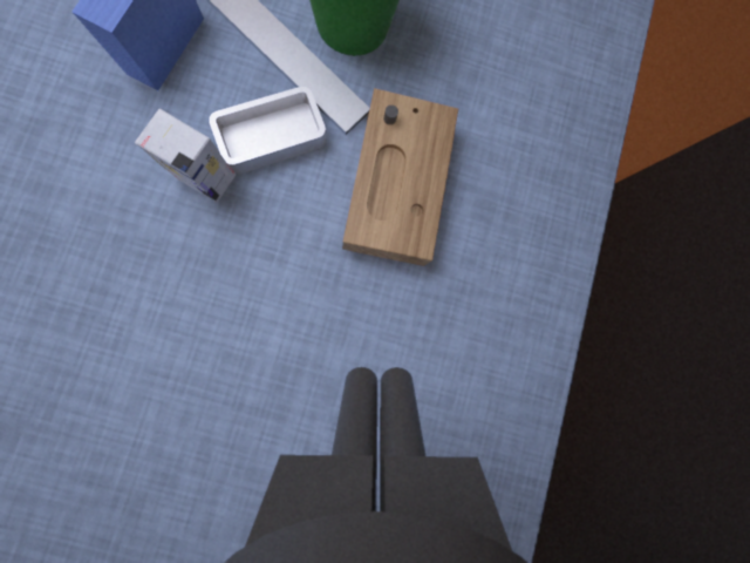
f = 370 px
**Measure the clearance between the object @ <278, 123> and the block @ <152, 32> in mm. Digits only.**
51

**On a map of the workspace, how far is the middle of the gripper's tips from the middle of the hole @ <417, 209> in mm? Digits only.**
107

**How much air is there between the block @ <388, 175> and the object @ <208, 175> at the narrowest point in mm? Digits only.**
85

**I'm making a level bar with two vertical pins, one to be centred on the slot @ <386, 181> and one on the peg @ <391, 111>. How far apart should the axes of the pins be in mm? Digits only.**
44

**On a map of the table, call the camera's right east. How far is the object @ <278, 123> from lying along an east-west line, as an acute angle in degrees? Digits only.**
21

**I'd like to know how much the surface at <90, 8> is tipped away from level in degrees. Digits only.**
0

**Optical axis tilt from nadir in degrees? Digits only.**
8

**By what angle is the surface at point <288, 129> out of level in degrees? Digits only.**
0

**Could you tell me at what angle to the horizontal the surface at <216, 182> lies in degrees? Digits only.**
90

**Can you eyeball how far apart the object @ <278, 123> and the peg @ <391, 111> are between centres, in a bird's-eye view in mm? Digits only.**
83

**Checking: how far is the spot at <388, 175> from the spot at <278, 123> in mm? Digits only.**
90

